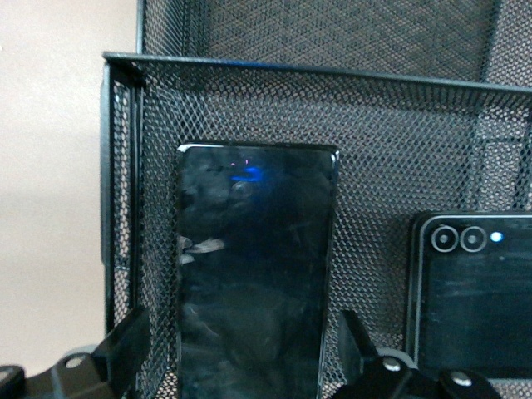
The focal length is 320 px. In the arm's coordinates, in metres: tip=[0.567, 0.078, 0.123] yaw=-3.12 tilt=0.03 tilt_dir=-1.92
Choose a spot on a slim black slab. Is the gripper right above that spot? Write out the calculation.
Slim black slab: at (253, 274)
Where the gripper would land: (246, 317)
Offset right in the picture ≈ 0.004 m
Offset up in the picture ≈ 0.026 m
Picture right, in the arm's axes = (cos(yaw), sin(yaw)) = (cos(-3.12), sin(-3.12)) = (-1.000, -0.022)
Picture up, in the arm's axes = (-sin(yaw), cos(yaw)) = (0.022, -1.000)
Move = offset right · picture right + offset up · picture up = 0.004 · (-1.000, -0.022) + 0.026 · (0.022, -1.000) = (-0.003, -0.026) m
Goal = tip + move = (0.567, 0.078) + (-0.003, -0.026) = (0.564, 0.052) m
Length of the move = √((-0.003)² + (-0.026)²) = 0.026 m
Lined up (within 0.02 m)? 0.026 ≥ 0.02, so no
